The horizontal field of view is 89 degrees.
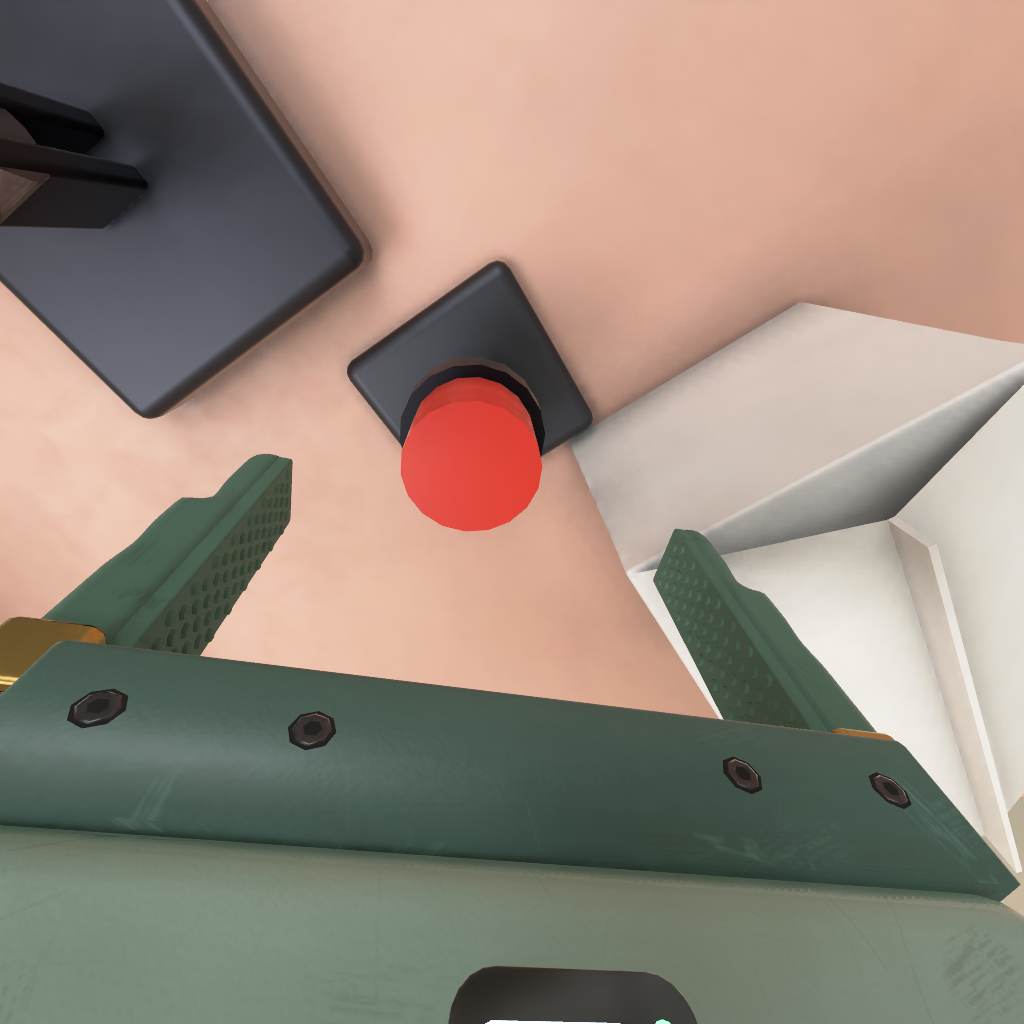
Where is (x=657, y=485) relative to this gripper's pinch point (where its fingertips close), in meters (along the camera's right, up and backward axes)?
(0.066, 0.014, -0.057)

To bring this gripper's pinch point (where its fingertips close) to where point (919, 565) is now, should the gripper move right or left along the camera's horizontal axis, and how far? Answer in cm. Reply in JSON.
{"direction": "right", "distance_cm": 11.3}

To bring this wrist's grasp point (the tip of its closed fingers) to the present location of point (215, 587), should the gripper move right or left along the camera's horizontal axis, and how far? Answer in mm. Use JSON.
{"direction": "left", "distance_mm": 51}

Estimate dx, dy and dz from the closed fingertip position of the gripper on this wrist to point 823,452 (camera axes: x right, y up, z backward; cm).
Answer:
(10.9, 2.3, -1.7)

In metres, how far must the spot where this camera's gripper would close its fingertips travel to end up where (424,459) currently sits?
0.048

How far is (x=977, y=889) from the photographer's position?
0.058 metres

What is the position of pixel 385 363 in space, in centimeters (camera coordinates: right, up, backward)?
(-6.4, 7.5, -26.2)

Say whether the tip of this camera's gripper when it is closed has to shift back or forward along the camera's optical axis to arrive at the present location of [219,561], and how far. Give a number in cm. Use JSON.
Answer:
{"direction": "back", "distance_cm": 5.3}

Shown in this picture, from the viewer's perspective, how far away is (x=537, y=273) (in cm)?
25.6

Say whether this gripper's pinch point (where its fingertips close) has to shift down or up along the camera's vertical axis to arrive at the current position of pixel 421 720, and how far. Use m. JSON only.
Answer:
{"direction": "down", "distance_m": 0.020}

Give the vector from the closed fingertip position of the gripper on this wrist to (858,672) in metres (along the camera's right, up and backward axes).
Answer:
(0.124, -0.051, -0.022)

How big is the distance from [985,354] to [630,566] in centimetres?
12.9

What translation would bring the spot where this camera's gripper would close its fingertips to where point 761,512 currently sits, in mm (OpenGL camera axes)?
(88, 3, -15)

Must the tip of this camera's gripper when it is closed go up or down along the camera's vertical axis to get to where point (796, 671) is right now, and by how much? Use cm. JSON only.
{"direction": "down", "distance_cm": 2.9}

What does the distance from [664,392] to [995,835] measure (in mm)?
228

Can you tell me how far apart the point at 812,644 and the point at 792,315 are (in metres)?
0.173

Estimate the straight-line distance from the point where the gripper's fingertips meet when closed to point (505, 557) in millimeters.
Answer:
182

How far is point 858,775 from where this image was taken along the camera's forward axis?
0.219 ft

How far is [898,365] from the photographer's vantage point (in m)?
0.183

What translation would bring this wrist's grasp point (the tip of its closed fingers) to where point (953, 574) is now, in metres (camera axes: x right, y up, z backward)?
(0.139, -0.015, -0.002)
